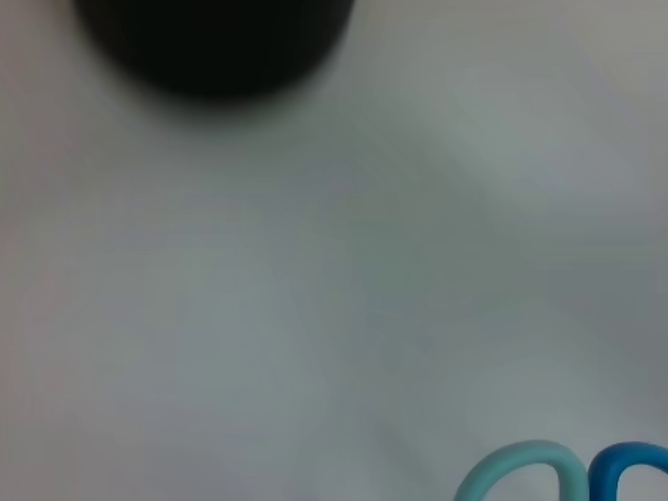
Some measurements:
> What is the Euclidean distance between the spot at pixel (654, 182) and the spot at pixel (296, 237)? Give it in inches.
4.1 inches.
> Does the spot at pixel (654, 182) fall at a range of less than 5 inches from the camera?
No.
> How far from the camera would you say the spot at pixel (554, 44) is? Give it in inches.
11.2 inches.
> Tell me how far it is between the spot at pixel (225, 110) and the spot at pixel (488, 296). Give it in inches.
3.4 inches.
